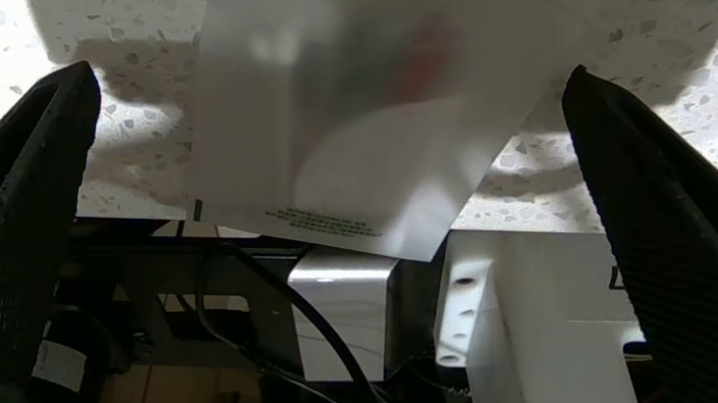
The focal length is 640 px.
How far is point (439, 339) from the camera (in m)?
0.377
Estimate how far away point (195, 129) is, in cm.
14.6
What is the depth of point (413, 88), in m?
0.125
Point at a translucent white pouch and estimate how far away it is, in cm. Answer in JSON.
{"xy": [387, 48], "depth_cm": 11.8}
